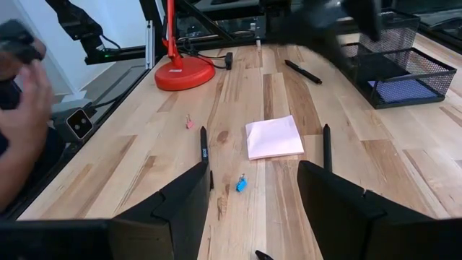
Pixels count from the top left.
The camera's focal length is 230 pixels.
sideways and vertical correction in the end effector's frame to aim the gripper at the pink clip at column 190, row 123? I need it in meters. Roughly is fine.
Aligning the claw with the pink clip at column 190, row 123 in the gripper's frame takes 0.10 m to the left and 0.08 m down.
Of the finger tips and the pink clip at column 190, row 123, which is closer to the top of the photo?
The pink clip at column 190, row 123 is nearer the top of the photo than the finger tips.
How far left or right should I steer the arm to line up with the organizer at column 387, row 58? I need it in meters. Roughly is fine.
0.27 m to the right, roughly.
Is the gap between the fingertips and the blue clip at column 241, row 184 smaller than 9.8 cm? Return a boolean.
False
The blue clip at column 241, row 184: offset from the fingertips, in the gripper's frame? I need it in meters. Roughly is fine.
The gripper should go 0.01 m to the left, 0.11 m down and 0.15 m forward.
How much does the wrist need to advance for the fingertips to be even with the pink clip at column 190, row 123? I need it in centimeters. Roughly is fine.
Close to 30 cm.
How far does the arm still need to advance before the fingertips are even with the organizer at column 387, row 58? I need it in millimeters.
That'd be 358 mm.
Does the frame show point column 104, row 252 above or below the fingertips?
In the frame, point column 104, row 252 is below the fingertips.
